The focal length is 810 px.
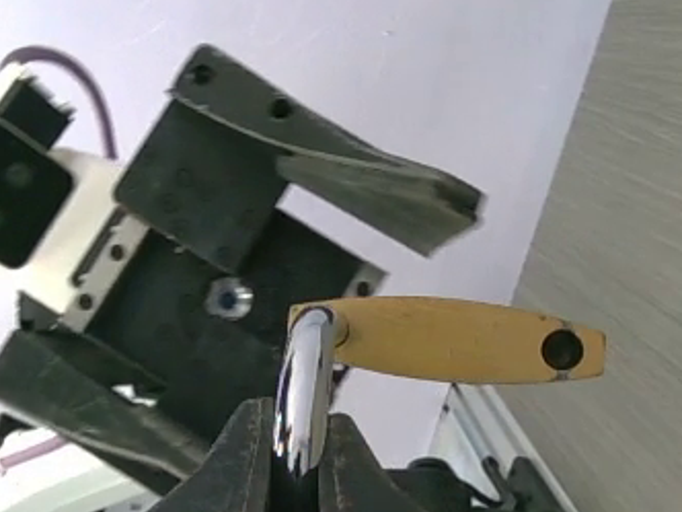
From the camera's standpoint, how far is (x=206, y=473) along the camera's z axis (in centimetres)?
10.2

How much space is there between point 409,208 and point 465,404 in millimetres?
659

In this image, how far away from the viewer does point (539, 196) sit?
2.718 ft

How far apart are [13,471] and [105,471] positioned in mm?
75

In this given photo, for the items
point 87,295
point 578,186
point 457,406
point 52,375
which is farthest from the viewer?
point 457,406

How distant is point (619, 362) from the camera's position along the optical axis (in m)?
0.573

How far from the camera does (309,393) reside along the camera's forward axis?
120mm

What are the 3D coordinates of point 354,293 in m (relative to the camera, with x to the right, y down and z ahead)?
(0.005, 0.013, 0.283)

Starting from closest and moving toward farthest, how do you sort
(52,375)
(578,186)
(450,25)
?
1. (52,375)
2. (578,186)
3. (450,25)

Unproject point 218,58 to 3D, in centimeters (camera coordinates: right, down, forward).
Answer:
(-4.0, -6.3, 26.5)

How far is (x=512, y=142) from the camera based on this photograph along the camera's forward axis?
81.0 cm

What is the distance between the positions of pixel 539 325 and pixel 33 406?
6.17 inches

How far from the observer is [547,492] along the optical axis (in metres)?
0.616

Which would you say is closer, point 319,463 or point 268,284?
point 319,463

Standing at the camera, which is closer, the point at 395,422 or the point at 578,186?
the point at 578,186

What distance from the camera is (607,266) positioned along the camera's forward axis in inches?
24.50

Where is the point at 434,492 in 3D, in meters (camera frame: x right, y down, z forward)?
(0.065, 0.164, 0.547)

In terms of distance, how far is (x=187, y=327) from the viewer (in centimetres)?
26.7

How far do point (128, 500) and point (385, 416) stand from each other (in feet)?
1.388

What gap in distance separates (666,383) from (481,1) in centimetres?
41.3

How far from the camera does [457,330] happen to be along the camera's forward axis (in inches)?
6.65

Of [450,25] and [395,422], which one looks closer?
[450,25]

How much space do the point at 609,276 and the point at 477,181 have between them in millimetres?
232
